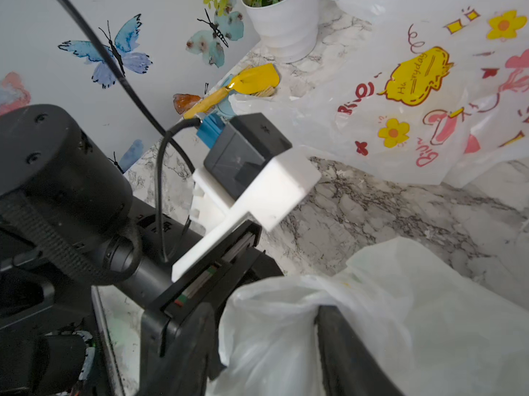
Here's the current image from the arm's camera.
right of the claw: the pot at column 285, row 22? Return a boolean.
true
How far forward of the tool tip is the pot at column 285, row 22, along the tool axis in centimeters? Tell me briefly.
About 39.0 centimetres along the axis.
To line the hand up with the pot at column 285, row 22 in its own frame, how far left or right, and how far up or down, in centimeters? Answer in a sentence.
You'd move 3.8 centimetres to the right and 12.5 centimetres up.
